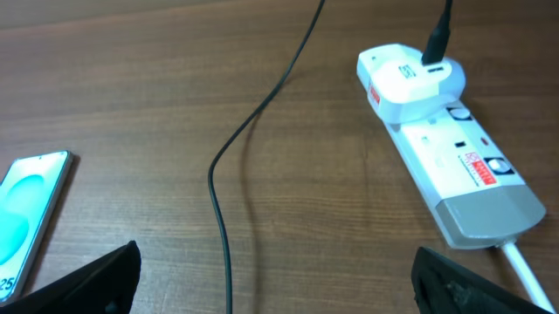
Q: Do you know how far the fingertips are from the phone at 36,175? (in centimetres) Tell me briefly.
A: 29.9 cm in a straight line.
